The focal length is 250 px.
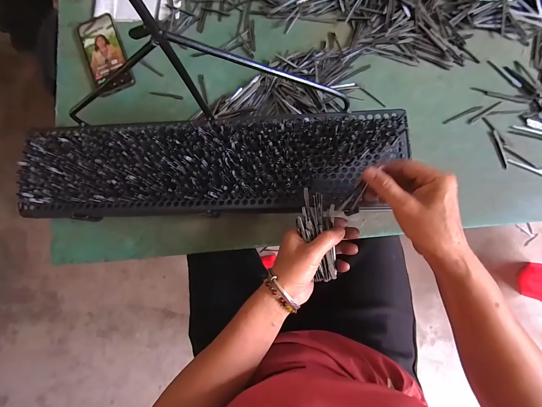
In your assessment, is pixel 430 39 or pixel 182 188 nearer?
pixel 182 188

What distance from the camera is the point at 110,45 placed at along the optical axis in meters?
0.491

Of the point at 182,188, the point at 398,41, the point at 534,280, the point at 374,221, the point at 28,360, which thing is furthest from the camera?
the point at 28,360

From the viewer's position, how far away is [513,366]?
0.245 m

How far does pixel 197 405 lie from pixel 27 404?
1370mm

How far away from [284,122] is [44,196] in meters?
0.384

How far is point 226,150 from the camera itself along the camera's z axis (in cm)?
36.6

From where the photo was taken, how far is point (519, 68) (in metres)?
0.432

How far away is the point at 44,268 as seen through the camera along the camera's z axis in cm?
110.1

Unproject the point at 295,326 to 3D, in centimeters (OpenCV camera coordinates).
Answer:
(4.0, 20.3, 41.8)

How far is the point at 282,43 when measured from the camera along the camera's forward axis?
48.1 centimetres

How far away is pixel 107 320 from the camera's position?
3.526ft

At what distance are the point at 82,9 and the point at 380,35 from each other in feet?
1.968

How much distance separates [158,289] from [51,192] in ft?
2.578

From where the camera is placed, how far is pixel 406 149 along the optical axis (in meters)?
0.363

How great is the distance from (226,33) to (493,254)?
118.1 cm

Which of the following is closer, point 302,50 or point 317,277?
point 317,277

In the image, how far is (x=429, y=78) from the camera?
442mm

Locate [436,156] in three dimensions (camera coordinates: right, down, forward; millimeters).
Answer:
(281, -79, 429)

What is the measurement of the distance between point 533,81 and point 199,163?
1.859 feet

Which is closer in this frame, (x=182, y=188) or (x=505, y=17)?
(x=182, y=188)

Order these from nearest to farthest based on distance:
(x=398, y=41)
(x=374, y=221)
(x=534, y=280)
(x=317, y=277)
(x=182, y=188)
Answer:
(x=317, y=277)
(x=182, y=188)
(x=374, y=221)
(x=398, y=41)
(x=534, y=280)

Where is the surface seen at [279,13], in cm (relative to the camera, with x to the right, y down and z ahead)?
(1.7, -36.7, 48.7)
